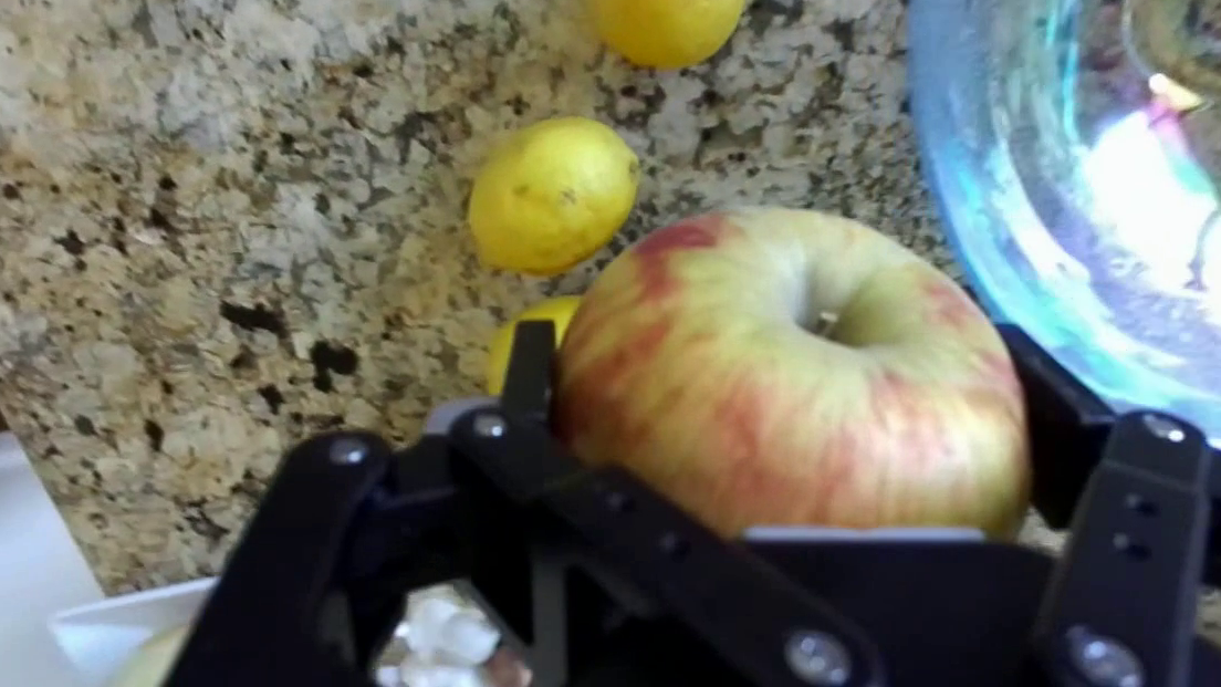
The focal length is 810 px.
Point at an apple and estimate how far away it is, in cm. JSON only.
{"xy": [790, 388], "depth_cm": 11.4}
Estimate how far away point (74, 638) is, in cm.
41.9
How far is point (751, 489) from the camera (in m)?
0.108
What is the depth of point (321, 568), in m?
0.087
